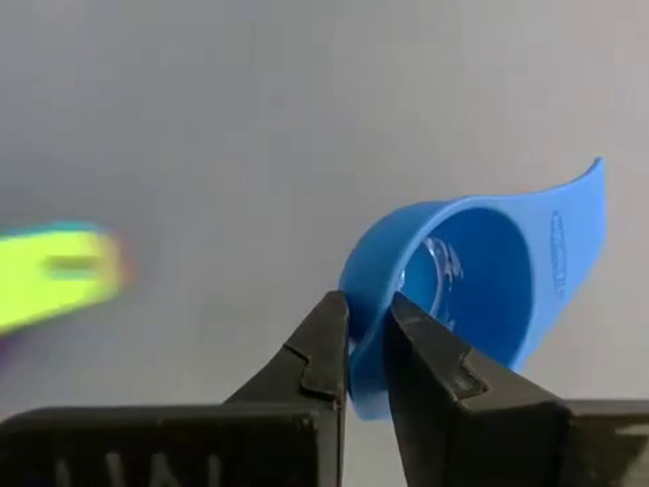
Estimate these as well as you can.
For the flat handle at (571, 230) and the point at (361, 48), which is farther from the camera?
The point at (361, 48)

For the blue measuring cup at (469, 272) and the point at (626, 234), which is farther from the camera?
The point at (626, 234)

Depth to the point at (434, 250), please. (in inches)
4.9 in

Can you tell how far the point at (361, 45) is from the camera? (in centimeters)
22.7 cm

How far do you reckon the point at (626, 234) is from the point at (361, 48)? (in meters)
0.170 m

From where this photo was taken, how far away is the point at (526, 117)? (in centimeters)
22.9 cm

